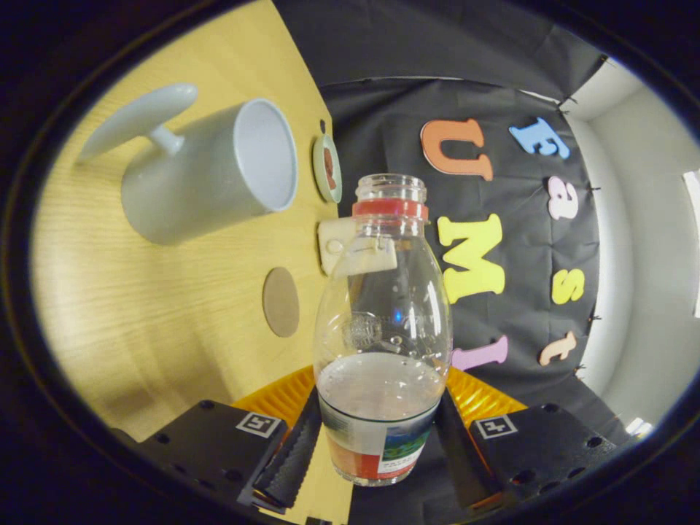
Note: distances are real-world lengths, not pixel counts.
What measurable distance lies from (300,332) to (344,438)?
9.75 inches

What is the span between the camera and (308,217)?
444 millimetres

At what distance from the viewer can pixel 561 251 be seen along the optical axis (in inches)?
31.50

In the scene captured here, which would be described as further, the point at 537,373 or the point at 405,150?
the point at 537,373

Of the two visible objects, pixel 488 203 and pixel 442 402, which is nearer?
pixel 442 402

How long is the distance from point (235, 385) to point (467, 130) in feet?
3.613

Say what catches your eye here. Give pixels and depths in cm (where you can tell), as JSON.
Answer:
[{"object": "cream block", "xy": [337, 244], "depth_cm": 45.1}, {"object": "clear bottle", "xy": [384, 306]}, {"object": "wooden table", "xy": [147, 321]}, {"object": "small green-rimmed dish", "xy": [327, 168]}, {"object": "round brown coaster", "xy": [281, 301], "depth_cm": 28.4}, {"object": "pale grey cup", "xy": [213, 171]}]

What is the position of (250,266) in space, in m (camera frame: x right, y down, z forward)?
(-0.103, 0.004, 0.232)

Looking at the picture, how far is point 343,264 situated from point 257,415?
0.078 meters

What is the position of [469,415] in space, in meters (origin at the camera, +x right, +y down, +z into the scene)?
(0.045, 0.070, 0.067)

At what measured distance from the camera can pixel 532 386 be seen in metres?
0.864

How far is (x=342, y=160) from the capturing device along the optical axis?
78.2cm

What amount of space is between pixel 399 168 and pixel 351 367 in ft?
2.738

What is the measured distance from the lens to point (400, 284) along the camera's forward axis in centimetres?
8.5

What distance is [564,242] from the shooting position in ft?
2.606

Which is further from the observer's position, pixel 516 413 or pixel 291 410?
pixel 291 410

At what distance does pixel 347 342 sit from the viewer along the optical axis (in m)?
0.085

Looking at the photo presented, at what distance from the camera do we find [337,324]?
3.51 inches
